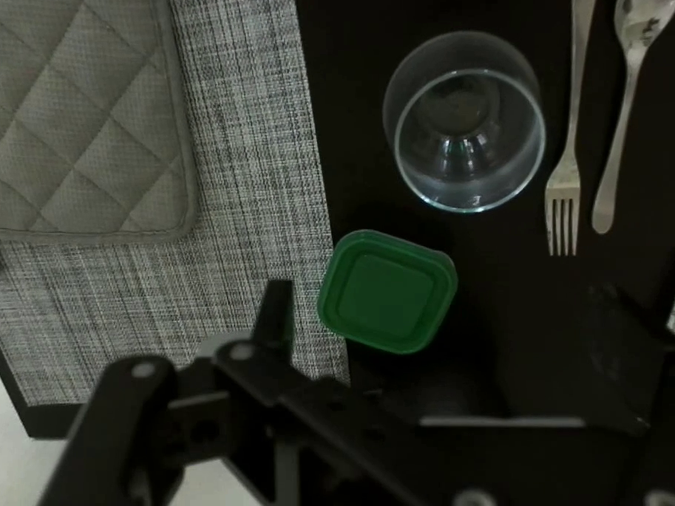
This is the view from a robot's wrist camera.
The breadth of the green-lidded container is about 9.1 cm.
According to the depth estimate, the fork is 36.5 cm from the camera.
